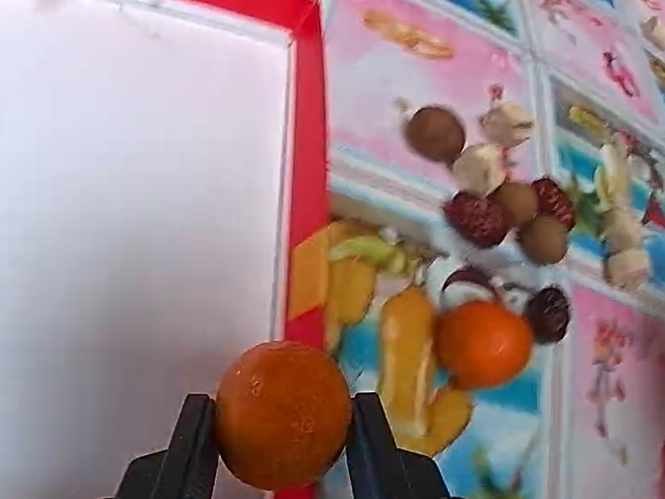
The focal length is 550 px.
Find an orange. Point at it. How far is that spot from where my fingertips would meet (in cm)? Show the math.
Where the fingertips would meet: at (278, 410), depth ≈ 13.1 cm
Orange: at (285, 400), depth ≈ 10.5 cm
Ahead = object depth − fingertip depth = 10.5 − 13.1 = -2.6 cm
Right of the fingertips ≈ 0.1 cm
Down from the fingertips ≈ -0.9 cm
Straight-line distance = √(ahead² + right² + down²) = √((-2.6)² + 0.1² + (-0.9)²) = 2.8 cm
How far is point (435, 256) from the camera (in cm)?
21.8
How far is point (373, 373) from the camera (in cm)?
18.9
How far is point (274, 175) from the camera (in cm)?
20.3
